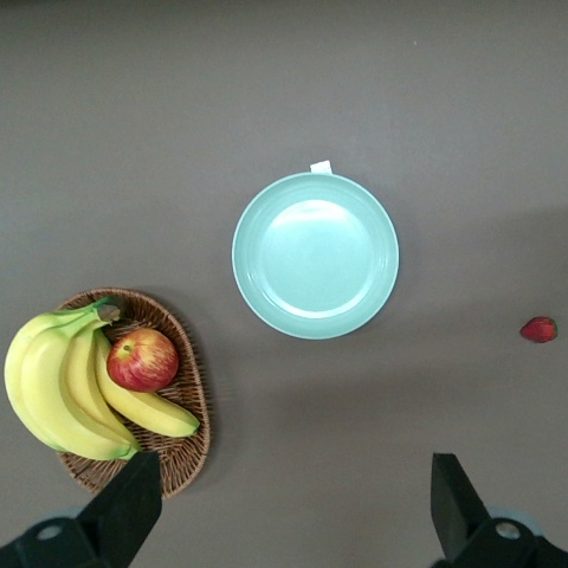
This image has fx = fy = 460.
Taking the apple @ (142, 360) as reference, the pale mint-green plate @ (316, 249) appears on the right side in the photo.
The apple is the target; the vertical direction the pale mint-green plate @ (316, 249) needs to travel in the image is down.
